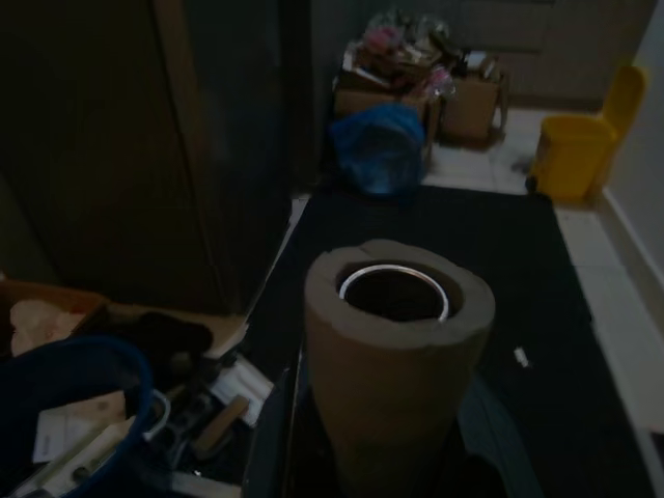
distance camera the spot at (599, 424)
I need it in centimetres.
90.1 centimetres
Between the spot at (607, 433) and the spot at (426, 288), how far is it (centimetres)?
106.1 centimetres
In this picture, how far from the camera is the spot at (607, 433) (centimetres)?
88.7 centimetres
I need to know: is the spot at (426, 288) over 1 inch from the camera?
Yes
